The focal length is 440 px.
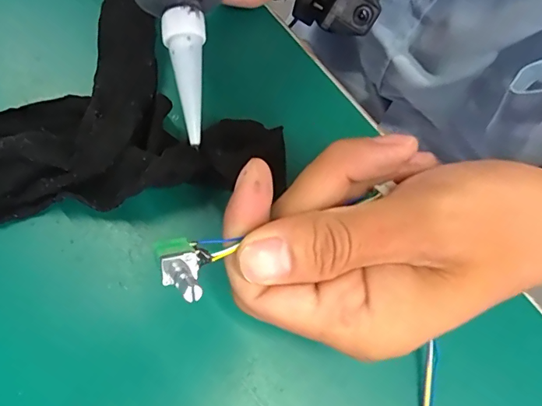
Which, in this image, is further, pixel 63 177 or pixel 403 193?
pixel 63 177

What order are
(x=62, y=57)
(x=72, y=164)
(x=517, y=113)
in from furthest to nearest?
(x=62, y=57), (x=517, y=113), (x=72, y=164)

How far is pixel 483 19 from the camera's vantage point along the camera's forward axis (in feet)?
0.877

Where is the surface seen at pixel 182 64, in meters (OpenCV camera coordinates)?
(-0.029, -0.044, 0.143)

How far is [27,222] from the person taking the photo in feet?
0.687

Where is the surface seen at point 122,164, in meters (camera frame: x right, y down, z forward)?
(-0.072, -0.018, 0.208)

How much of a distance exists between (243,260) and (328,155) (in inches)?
1.97

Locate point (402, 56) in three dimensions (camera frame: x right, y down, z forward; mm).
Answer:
(84, -95, 315)

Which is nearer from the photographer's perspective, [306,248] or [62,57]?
[306,248]

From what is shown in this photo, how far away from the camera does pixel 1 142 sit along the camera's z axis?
189 millimetres

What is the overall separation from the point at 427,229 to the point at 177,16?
0.339 ft

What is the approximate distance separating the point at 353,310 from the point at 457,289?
0.033m

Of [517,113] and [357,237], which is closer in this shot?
[357,237]

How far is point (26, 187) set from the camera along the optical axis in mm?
201

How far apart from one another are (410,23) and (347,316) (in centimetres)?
22.3

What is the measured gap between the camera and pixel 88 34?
0.762 meters

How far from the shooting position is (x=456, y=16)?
0.911 feet

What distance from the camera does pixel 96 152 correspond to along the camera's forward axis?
201mm

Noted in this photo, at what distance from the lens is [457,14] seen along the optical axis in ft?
0.908

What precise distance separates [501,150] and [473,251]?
0.171 metres

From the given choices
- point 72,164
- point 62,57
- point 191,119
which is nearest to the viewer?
point 191,119

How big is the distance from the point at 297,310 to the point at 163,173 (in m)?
0.092

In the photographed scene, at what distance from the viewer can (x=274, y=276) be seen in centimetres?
14.7
